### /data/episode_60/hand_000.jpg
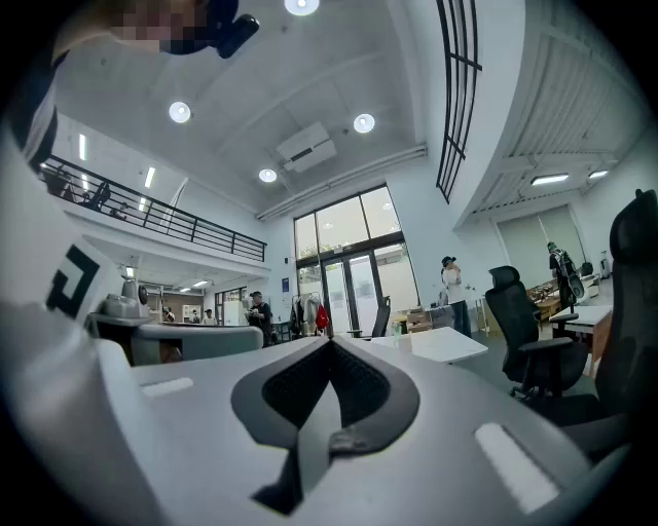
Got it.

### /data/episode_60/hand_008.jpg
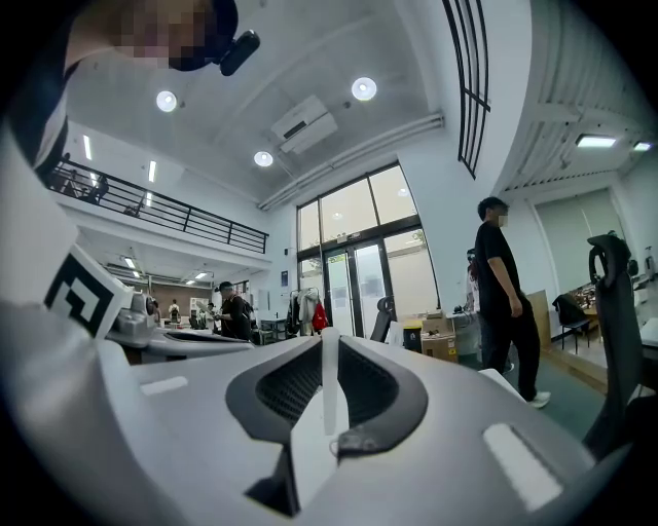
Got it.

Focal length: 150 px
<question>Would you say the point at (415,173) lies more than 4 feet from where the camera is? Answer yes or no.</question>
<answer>yes</answer>
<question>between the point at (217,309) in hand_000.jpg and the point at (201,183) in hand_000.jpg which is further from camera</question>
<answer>point at (217,309) in hand_000.jpg</answer>
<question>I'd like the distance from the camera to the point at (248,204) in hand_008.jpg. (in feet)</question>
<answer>16.2</answer>
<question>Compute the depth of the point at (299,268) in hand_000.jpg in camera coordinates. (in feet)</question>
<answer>17.0</answer>
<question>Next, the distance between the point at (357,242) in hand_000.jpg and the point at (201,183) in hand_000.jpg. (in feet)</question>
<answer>17.1</answer>
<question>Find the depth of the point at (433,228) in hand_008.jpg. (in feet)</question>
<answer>8.5</answer>
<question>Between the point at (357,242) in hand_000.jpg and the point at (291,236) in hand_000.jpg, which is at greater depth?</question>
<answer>point at (291,236) in hand_000.jpg</answer>
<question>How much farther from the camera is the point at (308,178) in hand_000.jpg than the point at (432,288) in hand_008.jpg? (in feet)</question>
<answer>8.3</answer>
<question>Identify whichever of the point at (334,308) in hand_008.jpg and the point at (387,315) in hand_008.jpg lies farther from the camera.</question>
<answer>point at (334,308) in hand_008.jpg</answer>
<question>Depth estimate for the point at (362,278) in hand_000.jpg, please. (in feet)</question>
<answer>13.9</answer>
